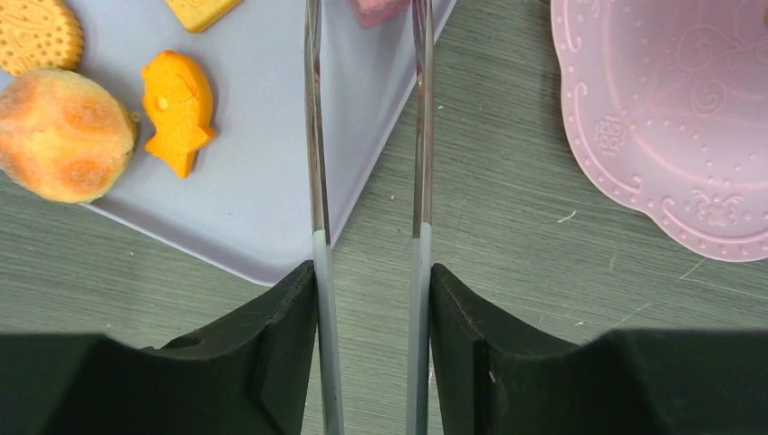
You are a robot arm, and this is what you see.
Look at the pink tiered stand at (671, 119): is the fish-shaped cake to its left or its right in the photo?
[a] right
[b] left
[b] left
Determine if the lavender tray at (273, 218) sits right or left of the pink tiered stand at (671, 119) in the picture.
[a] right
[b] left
[b] left
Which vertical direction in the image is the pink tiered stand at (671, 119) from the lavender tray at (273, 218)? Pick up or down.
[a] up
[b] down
[a] up
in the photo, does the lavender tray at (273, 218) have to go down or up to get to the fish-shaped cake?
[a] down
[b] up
[b] up
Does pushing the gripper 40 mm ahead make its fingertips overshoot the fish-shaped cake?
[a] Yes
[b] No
[b] No
